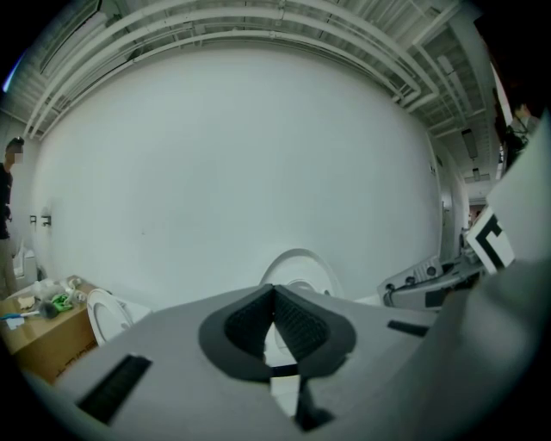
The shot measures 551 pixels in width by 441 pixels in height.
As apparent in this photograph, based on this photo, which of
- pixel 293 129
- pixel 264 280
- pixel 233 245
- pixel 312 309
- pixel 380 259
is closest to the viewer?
pixel 312 309

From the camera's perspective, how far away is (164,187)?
48.1 centimetres

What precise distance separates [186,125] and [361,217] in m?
1.052

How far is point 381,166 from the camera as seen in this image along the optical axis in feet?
2.298

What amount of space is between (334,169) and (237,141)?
50.7 centimetres

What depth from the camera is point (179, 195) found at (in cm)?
49.6

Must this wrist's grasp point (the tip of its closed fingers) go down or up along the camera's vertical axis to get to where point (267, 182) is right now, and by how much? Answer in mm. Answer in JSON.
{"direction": "up", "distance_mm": 223}

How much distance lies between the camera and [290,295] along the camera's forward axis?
8.7 centimetres

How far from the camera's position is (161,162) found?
1.560 ft

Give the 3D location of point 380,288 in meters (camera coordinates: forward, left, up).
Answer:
(0.142, -0.152, -0.097)

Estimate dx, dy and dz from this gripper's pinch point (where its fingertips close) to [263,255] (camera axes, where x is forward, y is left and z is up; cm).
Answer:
(44.5, 5.3, -10.0)

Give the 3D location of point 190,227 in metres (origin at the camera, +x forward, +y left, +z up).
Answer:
(0.504, 0.359, -0.033)

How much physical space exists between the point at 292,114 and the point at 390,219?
89.6 centimetres

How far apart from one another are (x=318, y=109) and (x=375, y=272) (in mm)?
1070

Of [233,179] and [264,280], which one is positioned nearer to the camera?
[264,280]

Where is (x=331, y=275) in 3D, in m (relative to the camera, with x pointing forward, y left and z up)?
(0.502, -0.242, -0.234)

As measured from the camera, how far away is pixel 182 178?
498 millimetres

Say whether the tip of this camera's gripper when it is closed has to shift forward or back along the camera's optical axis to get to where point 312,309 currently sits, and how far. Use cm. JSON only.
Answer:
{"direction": "back", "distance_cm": 4.4}

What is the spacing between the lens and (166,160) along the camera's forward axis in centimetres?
48.1

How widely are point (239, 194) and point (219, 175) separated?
124mm

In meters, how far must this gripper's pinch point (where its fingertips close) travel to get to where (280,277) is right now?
0.409

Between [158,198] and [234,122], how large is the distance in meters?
0.510

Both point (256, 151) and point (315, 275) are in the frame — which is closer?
point (315, 275)

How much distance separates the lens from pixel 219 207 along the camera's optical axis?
0.527m

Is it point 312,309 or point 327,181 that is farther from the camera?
point 327,181

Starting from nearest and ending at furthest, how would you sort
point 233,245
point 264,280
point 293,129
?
point 264,280 → point 233,245 → point 293,129

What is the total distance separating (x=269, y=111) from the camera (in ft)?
1.864
